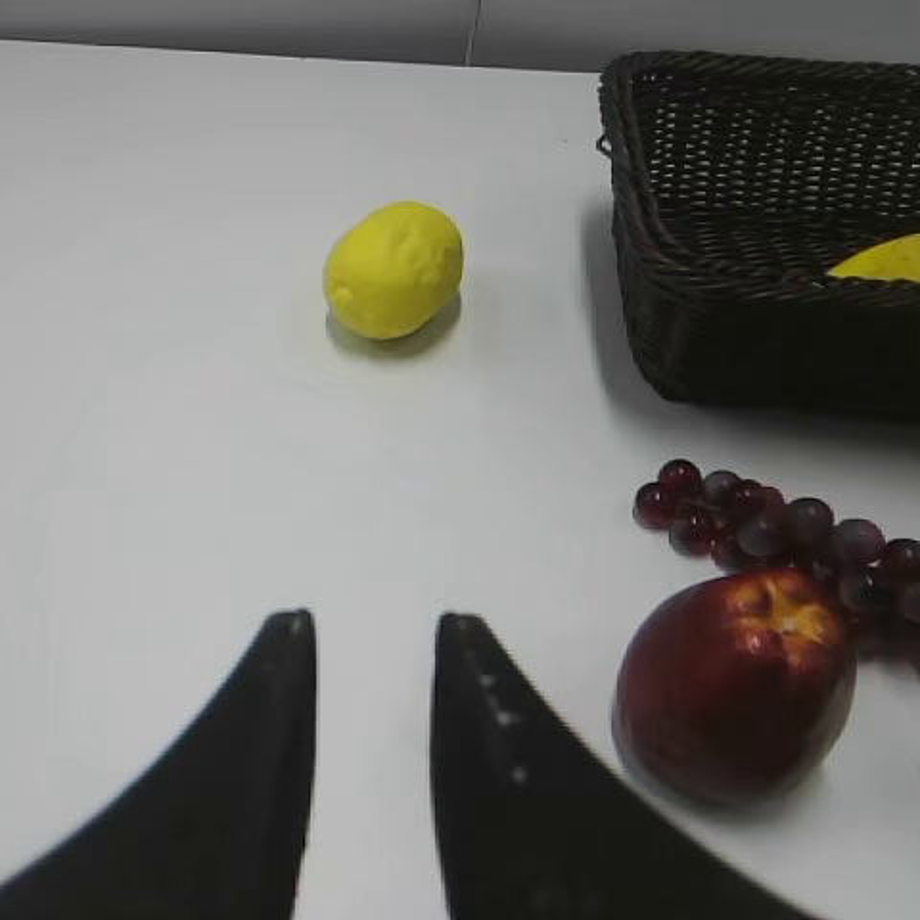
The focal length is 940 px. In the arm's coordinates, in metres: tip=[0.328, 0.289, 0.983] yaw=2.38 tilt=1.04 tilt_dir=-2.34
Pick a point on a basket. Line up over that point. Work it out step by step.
Basket: at (736, 326)
Where the gripper would land: below the picture
Gap right in the picture ≈ 0.156 m
Gap up in the picture ≈ 0.230 m
Picture right, in the arm's axes = (cos(yaw), sin(yaw)) = (cos(2.38), sin(2.38)) = (-0.724, 0.690)
Picture up, in the arm's axes = (-sin(yaw), cos(yaw)) = (-0.690, -0.724)
Move = gap right × picture right + gap up × picture up = 0.156 × (-0.724, 0.690) + 0.230 × (-0.690, -0.724) = (-0.272, -0.059) m
Target = tip + move = (0.328, 0.289) + (-0.272, -0.059) = (0.056, 0.230) m
Length of the move = √((-0.272)² + (-0.059)²) = 0.278 m
Lined up to begin with (within 0.02 m)? 0.278 ≥ 0.02, so no
